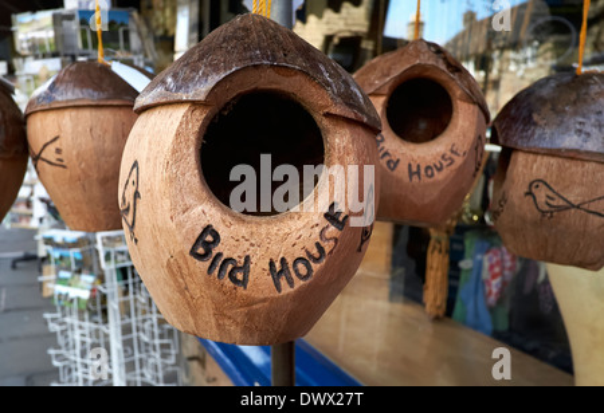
Determine the physical width of the dark entrance hole of bird house seen at (259,140). Answer in a sentence. -> It measures about 6.2cm.
